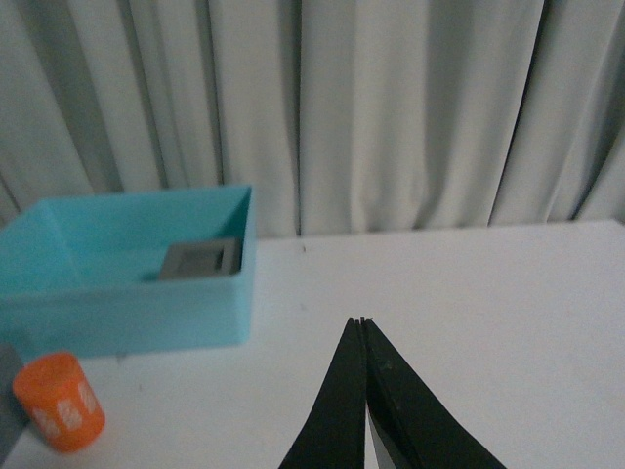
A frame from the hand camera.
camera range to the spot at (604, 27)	49.6 centimeters.
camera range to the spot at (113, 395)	40.4 centimeters.
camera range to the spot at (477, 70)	52.1 centimeters.
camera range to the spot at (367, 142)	56.9 centimeters.
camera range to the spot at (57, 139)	54.6 centimeters.
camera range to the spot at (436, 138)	58.5 centimeters.
